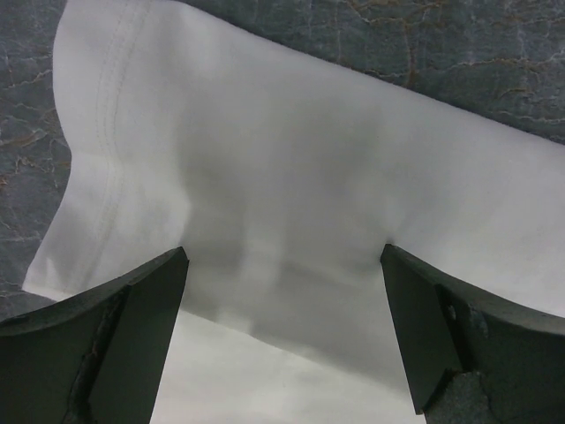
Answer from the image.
Q: how far left or right do the fingers have to go to be in line with the white cloth @ x=309, y=159
A: 11 mm to the right
Q: How far to go forward till I'm level with the white cloth @ x=309, y=159?
A: 25 mm
